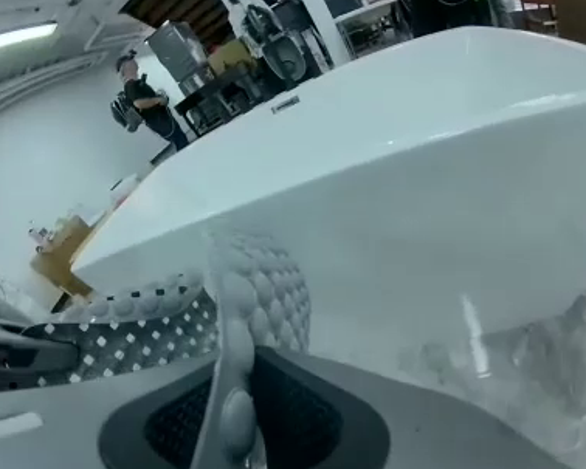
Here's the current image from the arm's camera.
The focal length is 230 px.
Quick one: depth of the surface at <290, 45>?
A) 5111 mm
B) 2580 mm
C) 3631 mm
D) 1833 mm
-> D
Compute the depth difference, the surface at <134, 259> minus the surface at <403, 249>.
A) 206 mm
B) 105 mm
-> B
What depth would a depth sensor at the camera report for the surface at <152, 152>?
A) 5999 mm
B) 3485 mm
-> B
